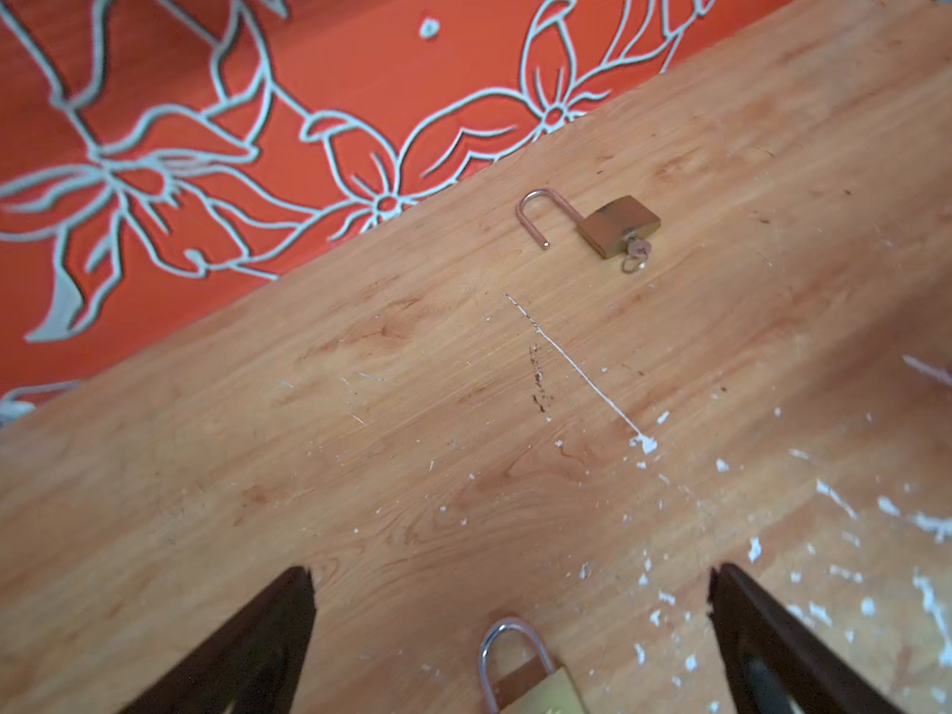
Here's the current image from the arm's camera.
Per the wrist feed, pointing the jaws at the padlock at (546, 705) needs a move down.
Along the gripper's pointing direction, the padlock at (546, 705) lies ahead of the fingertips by 0.04 m.
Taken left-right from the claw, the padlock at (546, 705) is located 0.02 m right.
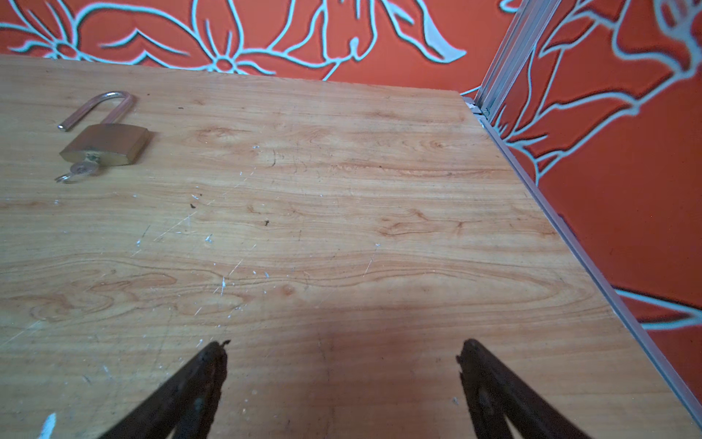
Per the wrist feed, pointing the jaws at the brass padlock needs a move up.
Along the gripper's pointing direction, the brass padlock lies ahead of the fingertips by 0.18 m.
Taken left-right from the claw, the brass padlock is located 0.23 m left.
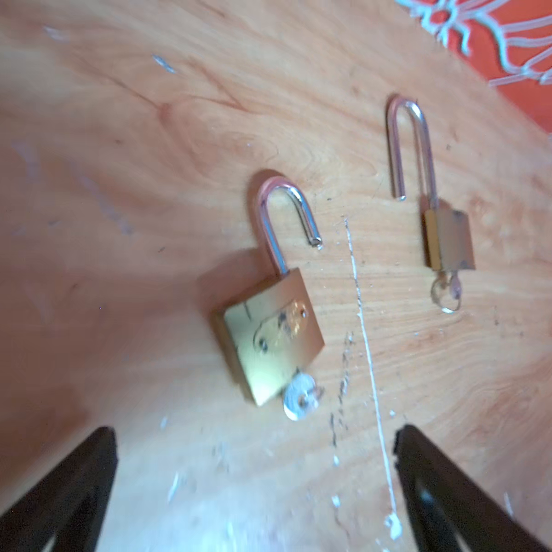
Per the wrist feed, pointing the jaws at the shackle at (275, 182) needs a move up.
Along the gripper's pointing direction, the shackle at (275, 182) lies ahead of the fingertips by 0.10 m.
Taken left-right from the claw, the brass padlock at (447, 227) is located 0.15 m right.
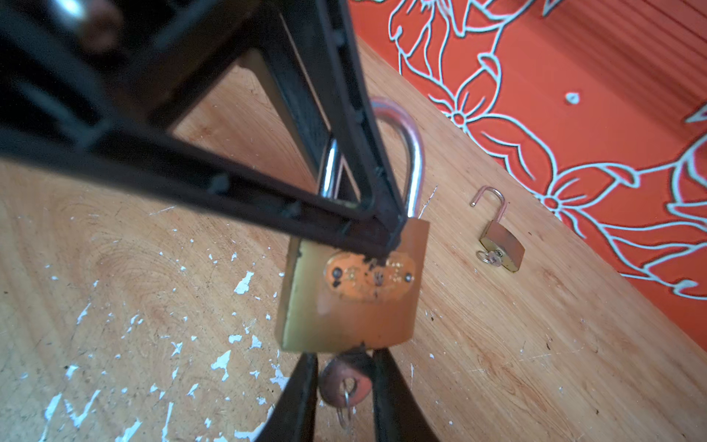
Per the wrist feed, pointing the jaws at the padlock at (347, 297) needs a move up.
